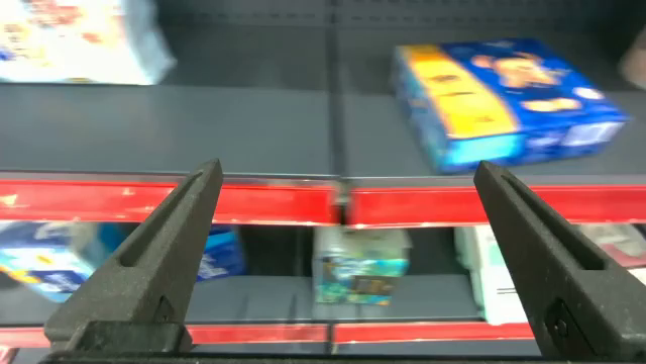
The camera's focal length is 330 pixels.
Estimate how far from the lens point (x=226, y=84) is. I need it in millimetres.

~386mm

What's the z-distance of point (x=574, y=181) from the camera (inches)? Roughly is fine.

~12in

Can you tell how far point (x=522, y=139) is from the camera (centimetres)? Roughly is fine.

~28cm

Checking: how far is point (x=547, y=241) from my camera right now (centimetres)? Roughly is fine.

~9cm

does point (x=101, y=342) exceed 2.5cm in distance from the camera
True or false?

True

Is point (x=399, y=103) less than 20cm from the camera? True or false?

False

